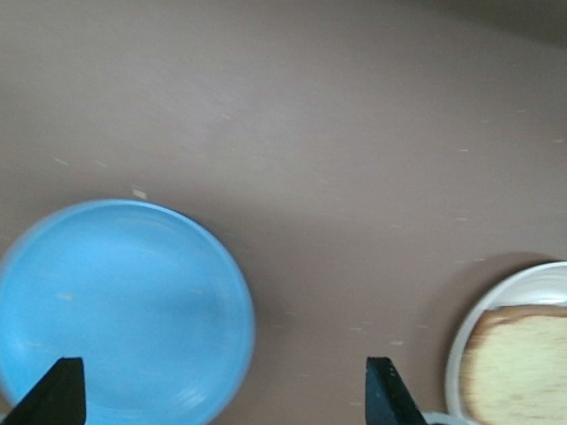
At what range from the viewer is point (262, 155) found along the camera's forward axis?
1.274 ft

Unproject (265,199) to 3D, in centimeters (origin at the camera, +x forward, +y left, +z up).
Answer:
(39.3, 1.5, 1.1)

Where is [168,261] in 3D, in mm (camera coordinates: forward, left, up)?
(377, 92, -38)

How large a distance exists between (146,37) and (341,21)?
15.9 centimetres

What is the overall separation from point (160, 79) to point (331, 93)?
0.460 ft

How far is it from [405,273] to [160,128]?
0.240 m

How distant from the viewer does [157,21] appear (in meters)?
0.363

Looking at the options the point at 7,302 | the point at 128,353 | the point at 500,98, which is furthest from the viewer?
the point at 500,98

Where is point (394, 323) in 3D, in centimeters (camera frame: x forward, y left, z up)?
(42.3, -9.6, -9.6)

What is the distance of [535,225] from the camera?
0.431 metres

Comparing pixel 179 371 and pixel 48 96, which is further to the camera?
pixel 179 371

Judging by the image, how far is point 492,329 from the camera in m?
0.409

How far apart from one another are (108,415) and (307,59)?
0.331 m

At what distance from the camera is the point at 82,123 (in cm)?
36.4

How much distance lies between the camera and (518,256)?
0.432 m

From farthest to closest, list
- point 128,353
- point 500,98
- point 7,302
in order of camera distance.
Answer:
point 500,98
point 128,353
point 7,302

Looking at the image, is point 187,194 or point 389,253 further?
point 389,253

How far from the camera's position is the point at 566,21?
1.354 ft

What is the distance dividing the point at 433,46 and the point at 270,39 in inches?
5.43

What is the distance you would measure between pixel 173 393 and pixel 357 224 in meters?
0.206

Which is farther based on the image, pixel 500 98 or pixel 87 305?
pixel 500 98

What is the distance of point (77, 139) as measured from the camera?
0.365m

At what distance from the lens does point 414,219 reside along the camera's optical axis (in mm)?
414
